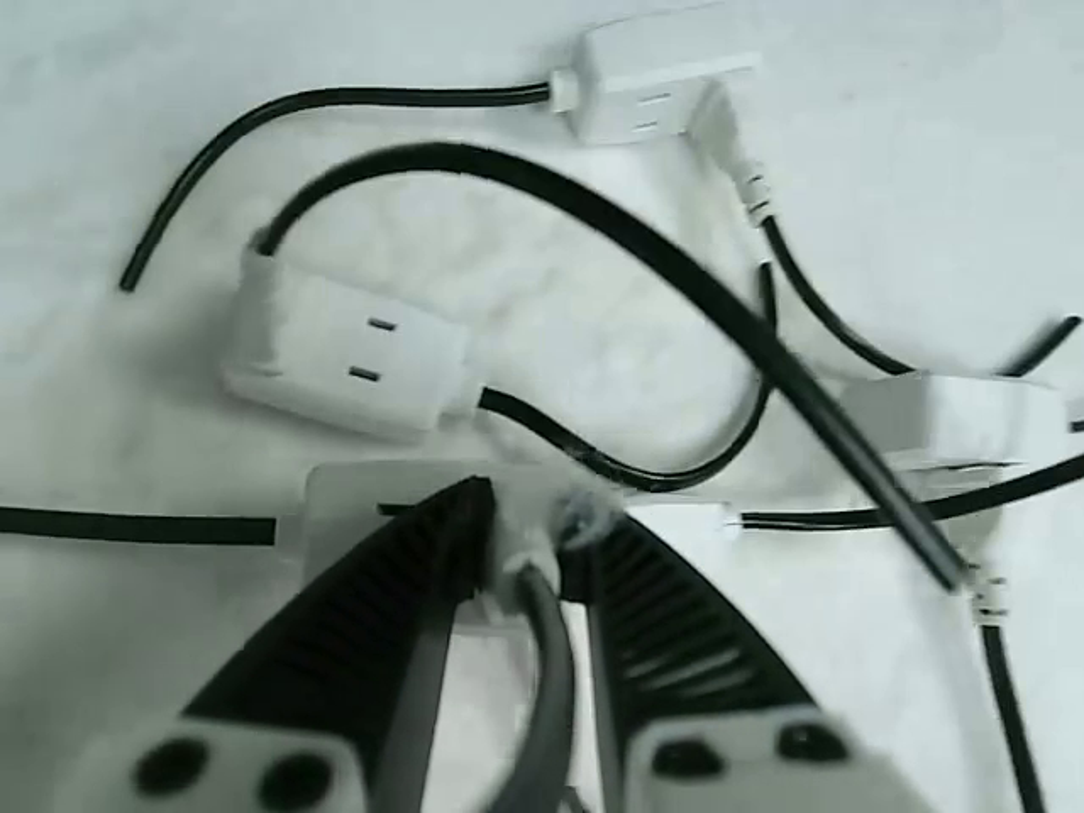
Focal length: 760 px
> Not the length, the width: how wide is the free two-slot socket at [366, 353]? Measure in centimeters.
3.1
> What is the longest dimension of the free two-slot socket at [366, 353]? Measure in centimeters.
4.9
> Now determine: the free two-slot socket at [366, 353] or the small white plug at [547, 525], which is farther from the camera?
free two-slot socket
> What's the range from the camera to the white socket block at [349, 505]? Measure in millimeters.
145
